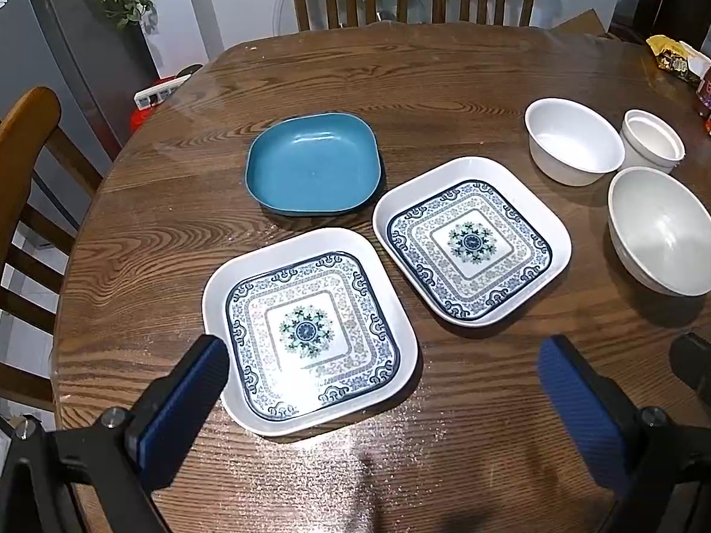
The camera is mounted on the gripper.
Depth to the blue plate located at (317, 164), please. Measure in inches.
about 14.0 inches

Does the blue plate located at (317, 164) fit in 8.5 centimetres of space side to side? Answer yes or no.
no

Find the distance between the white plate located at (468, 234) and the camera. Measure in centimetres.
about 31.5 centimetres

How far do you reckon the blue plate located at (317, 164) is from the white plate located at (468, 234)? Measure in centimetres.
about 16.0 centimetres

